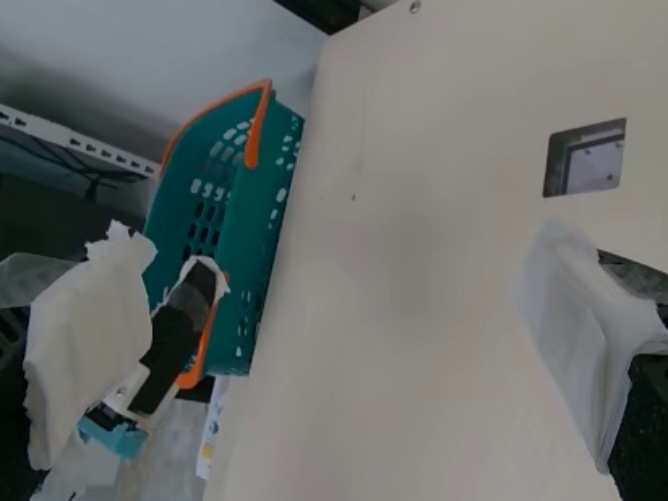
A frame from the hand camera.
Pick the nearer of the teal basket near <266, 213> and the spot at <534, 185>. spot at <534, 185>
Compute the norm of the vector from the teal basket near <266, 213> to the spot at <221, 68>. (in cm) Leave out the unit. 42.0
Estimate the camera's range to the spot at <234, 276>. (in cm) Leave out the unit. 72.2
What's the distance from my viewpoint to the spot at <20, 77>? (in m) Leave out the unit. 1.289
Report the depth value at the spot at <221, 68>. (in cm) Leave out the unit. 106.6
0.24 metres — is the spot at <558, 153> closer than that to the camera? No.
